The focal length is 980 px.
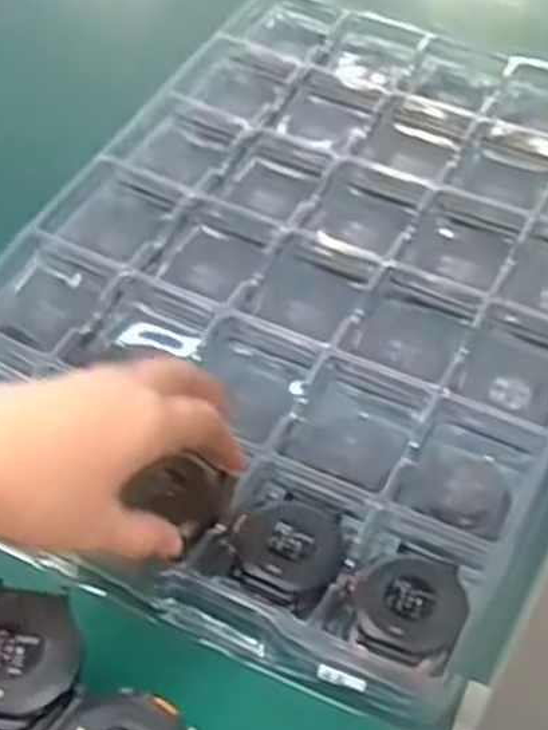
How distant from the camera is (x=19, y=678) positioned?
31.9 centimetres

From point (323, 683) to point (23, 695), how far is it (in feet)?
0.41

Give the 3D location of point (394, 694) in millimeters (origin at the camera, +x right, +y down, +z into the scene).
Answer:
(48, 131, 376)

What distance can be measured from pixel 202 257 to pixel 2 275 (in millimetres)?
108

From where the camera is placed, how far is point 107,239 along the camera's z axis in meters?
0.57

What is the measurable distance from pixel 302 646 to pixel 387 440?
0.13 metres

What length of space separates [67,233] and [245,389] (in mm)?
148

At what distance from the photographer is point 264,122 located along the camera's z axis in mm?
629

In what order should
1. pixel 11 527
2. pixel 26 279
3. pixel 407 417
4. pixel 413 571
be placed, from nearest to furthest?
pixel 11 527, pixel 413 571, pixel 407 417, pixel 26 279

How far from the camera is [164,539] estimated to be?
38.3 cm

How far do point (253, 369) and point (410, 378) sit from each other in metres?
0.08

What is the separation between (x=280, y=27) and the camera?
70.4 cm

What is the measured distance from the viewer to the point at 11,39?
3.320 feet

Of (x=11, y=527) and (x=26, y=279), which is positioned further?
(x=26, y=279)

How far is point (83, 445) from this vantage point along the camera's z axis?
12.99 inches

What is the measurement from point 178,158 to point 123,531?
32.4 cm

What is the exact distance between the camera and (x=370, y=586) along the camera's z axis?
41.0cm

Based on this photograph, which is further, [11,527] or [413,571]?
[413,571]

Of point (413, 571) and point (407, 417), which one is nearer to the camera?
point (413, 571)

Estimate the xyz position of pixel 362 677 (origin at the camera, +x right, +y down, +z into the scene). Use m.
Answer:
(0.036, 0.125, 0.379)

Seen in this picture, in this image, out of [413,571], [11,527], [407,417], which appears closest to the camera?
[11,527]

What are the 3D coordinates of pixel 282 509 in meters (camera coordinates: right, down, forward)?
(0.004, 0.065, 0.436)

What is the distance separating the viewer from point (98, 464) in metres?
0.34
